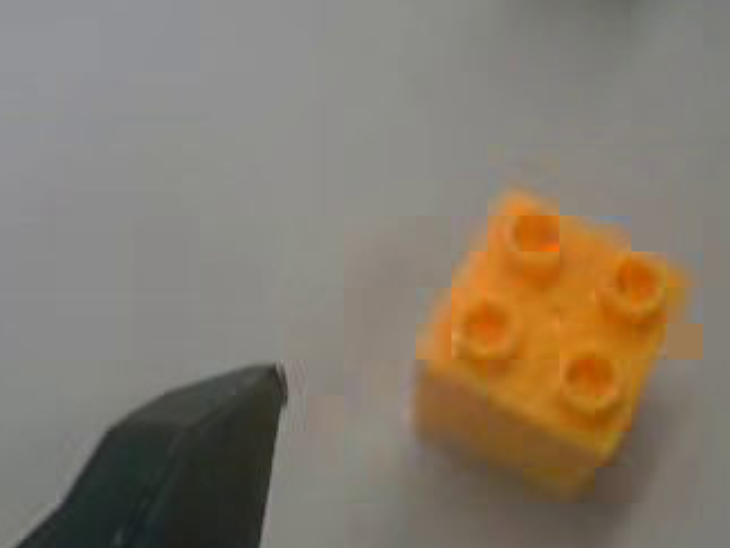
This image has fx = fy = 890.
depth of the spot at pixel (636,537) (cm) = 13.6
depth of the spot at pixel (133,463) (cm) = 7.3
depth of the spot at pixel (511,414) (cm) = 12.3
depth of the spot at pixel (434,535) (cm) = 13.9
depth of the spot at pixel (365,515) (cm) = 14.0
